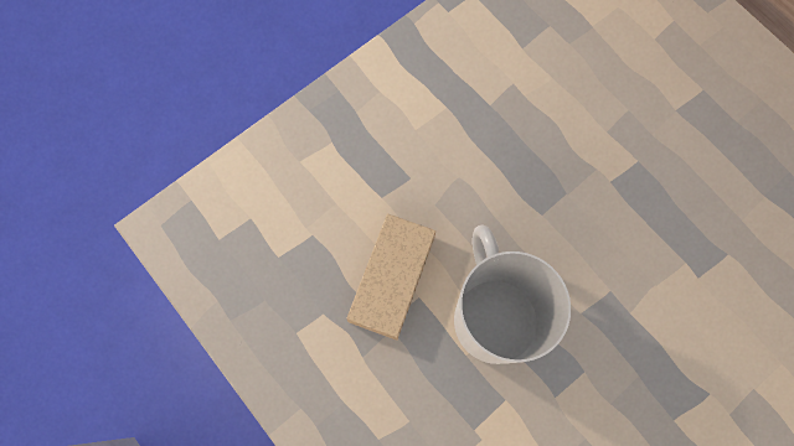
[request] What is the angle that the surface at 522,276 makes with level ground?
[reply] 87°
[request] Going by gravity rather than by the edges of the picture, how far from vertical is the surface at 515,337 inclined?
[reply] 90°
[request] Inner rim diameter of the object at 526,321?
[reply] 8 centimetres
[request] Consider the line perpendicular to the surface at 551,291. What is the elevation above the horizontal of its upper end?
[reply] 2°
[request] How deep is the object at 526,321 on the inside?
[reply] 9 centimetres
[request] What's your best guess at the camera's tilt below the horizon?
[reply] 74°
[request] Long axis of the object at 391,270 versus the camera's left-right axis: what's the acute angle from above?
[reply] 70°
